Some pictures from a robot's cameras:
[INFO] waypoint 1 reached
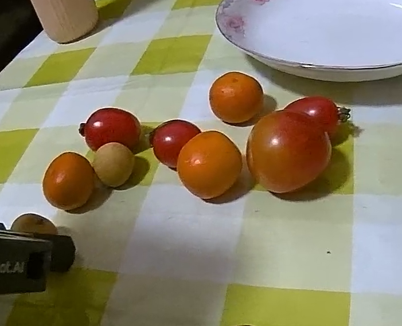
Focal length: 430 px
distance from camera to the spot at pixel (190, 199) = 0.229 meters
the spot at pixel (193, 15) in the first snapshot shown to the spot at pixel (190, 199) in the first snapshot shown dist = 0.224 meters
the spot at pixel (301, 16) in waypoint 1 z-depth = 0.332 meters
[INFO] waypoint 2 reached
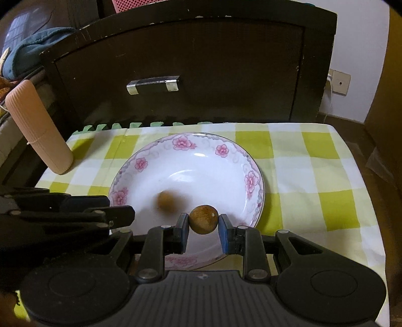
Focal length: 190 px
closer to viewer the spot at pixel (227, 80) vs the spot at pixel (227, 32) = the spot at pixel (227, 32)
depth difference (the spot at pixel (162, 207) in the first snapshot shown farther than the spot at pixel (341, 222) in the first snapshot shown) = 0.031 meters
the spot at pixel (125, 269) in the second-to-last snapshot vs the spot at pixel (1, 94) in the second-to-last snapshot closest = the spot at pixel (125, 269) in the second-to-last snapshot
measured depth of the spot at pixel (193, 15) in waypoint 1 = 0.386 meters
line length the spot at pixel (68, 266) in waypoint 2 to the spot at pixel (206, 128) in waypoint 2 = 0.285 meters
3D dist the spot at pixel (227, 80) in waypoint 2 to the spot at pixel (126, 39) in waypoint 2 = 0.174 meters
